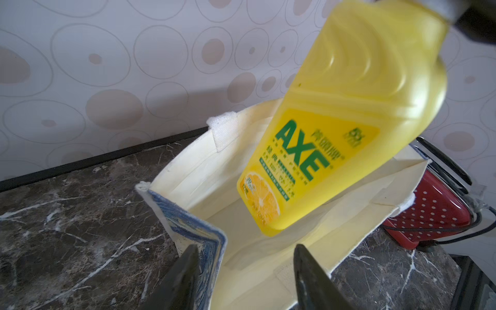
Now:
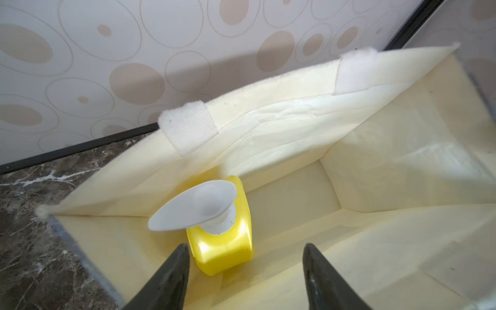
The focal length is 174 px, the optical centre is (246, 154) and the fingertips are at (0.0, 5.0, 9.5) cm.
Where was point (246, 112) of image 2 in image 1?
[254, 122]
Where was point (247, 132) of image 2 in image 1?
[249, 139]
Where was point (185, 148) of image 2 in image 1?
[220, 145]
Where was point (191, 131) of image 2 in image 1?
[226, 132]
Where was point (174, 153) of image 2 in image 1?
[214, 149]
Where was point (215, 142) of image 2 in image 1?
[234, 144]
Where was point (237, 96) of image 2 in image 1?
[252, 110]
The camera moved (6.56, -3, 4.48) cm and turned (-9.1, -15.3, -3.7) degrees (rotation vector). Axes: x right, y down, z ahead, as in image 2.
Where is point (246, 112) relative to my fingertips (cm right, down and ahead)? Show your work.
Match in image 1: (254, 122)
Lens distortion: small
Without the rotation = (254, 122) rotated by (9.1, 15.3, 3.7) degrees = (307, 92)
Parallax in x = 307 - 246 = 61 px
Pixels from centre = 307 - 246 = 61 px
Depth = (focal length * move right - pixels from centre * move ahead) / parallax = (174 * 6.56 - 61 * 4.48) / 61 = (1141.44 - 273.28) / 61 = 868.16 / 61 = 14.2 cm
Right of the camera ≈ 0.0 cm
Down from the camera ≈ -3.2 cm
From the fingertips = (right, down, depth) - fingertips = (0.0, -3.2, 14.2) - (0.0, 5.0, 9.5) = (0.0, -8.2, 4.7) cm
Between the fingers? no
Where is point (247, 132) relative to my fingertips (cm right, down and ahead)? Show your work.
Match in image 1: (249, 139)
Lens distortion: small
Without the rotation = (249, 139) rotated by (9.1, 15.3, 3.7) degrees = (300, 111)
Parallax in x = 300 - 247 = 53 px
Pixels from centre = 300 - 246 = 54 px
Depth = (focal length * move right - pixels from centre * move ahead) / parallax = (174 * 6.56 - 54 * 4.48) / 53 = (1141.44 - 241.92) / 53 = 899.52 / 53 = 17.0 cm
Right of the camera = (x - centre x) * depth / focal length = (247 - 246) * 17.0 / 174 = 0.1 cm
Down from the camera = (y - centre y) * depth / focal length = (132 - 154) * 17.0 / 174 = -2.1 cm
From the fingertips = (right, down, depth) - fingertips = (0.1, -2.1, 17.0) - (0.0, 5.0, 9.5) = (0.1, -7.1, 7.5) cm
Between the fingers? no
